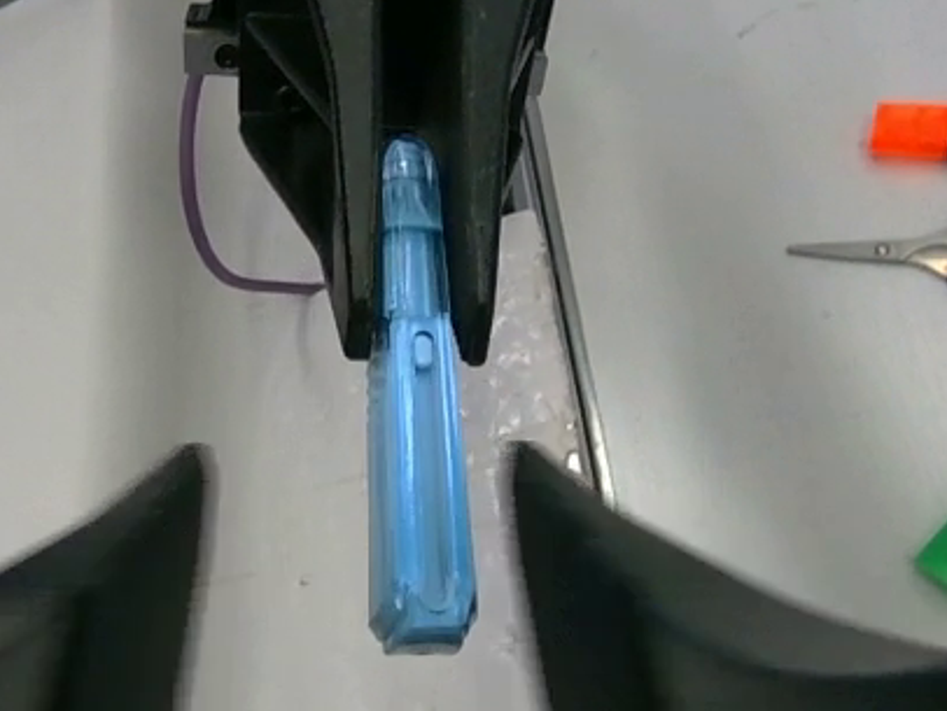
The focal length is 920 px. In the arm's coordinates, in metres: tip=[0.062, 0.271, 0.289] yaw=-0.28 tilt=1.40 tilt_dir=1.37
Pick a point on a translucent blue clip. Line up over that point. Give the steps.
Translucent blue clip: pixel (421, 495)
Spot straight below the gripper: (669, 666)
Offset right in the picture: about 0.018 m (measured parallel to the ground, though from here the point appears left of the landing spot)
Offset up in the picture: about -0.019 m (measured parallel to the ground, though from here the point appears above the landing spot)
Picture right, in the arm's axes = (cos(yaw), sin(yaw)) = (cos(-0.28), sin(-0.28)) = (0.961, -0.276)
Picture up, in the arm's axes = (-sin(yaw), cos(yaw)) = (0.276, 0.961)
Move = offset right * picture right + offset up * picture up = 0.018 * (0.961, -0.276) + (-0.019) * (0.276, 0.961) = (0.012, -0.023) m
Goal = tip + move = (0.062, 0.271) + (0.012, -0.023) = (0.074, 0.248) m
Length of the move = sqrt(0.012^2 + (-0.023)^2) = 0.026 m
Lined up to begin with (within 0.02 m)? 0.026 >= 0.02, so no
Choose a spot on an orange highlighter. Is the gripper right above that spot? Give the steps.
Orange highlighter: pixel (943, 134)
Spot straight below the gripper: (669, 666)
Offset right in the picture: about 0.154 m
Offset up in the picture: about 0.210 m
Picture right, in the arm's axes = (cos(yaw), sin(yaw)) = (cos(-0.28), sin(-0.28)) = (0.961, -0.276)
Picture up, in the arm's axes = (-sin(yaw), cos(yaw)) = (0.276, 0.961)
Move = offset right * picture right + offset up * picture up = 0.154 * (0.961, -0.276) + 0.210 * (0.276, 0.961) = (0.206, 0.159) m
Goal = tip + move = (0.062, 0.271) + (0.206, 0.159) = (0.268, 0.430) m
Length of the move = sqrt(0.206^2 + 0.159^2) = 0.260 m
Lined up (within 0.02 m)? 0.260 >= 0.02, so no
